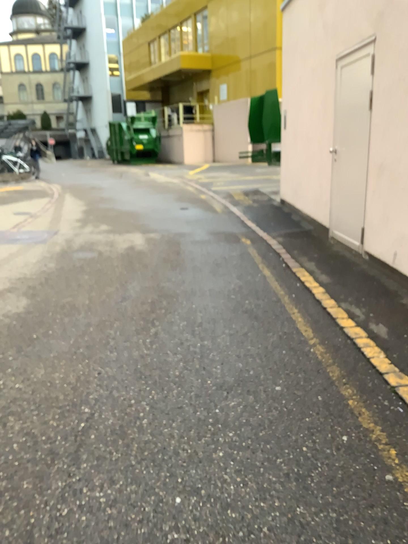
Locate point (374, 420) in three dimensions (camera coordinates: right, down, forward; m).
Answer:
(0.84, 0.76, 2.24)

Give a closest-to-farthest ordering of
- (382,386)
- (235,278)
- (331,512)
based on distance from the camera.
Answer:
(331,512) → (382,386) → (235,278)

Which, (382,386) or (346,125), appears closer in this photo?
(382,386)

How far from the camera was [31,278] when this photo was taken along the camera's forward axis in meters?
4.40

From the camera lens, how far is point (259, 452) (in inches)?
79.2

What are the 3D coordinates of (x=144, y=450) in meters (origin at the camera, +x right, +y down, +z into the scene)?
(-0.26, 0.82, 2.02)

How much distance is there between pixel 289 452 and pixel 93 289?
2499 millimetres

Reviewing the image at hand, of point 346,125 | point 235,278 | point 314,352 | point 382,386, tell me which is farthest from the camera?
point 346,125

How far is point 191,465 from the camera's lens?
1.93 meters

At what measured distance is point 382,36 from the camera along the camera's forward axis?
13.3 feet

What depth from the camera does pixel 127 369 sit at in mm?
2699

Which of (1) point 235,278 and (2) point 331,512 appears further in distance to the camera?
(1) point 235,278

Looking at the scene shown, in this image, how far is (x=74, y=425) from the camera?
2.18 metres

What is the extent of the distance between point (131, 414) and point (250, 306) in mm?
1626

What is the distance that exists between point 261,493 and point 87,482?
2.28ft

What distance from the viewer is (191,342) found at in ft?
9.96

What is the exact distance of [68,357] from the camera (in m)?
2.86

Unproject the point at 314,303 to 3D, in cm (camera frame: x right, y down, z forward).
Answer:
(91, 31, 372)

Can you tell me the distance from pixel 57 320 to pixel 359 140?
11.3ft

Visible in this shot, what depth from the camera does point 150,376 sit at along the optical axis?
2627 mm

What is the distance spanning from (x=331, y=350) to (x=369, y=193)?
2072 millimetres

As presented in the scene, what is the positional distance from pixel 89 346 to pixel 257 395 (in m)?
1.18
